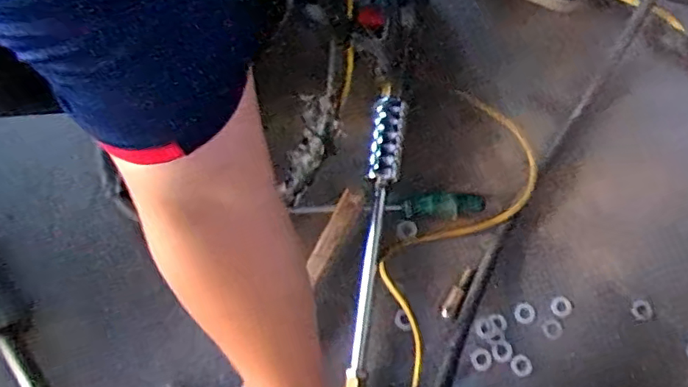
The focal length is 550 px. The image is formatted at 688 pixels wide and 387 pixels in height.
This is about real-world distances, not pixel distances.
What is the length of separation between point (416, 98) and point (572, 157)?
21.2 cm

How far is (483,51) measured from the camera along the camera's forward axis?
2.353 ft

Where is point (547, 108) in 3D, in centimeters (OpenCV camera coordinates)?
(26.5, -11.0, 70.9)

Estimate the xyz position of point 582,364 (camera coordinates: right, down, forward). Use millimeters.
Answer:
(274, 196, 633)

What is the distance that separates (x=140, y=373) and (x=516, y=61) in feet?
2.029

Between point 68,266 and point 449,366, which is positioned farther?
point 68,266

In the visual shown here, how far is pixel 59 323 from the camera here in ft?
2.165

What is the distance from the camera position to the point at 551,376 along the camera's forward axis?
0.631 meters

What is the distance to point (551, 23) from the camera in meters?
0.731

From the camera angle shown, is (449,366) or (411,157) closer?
(449,366)

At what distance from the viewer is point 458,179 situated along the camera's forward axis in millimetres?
676

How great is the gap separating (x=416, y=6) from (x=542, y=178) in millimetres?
273

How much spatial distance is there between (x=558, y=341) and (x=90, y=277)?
0.586 meters

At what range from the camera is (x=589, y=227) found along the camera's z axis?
676 millimetres

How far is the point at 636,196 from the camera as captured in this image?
0.685 m

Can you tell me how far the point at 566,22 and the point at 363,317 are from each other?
47.2cm

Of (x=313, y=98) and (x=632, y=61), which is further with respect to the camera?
(x=632, y=61)

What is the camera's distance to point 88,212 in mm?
760

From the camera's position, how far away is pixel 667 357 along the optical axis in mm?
635

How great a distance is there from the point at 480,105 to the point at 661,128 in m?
0.237

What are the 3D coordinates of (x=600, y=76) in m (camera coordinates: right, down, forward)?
(0.336, -0.153, 0.714)
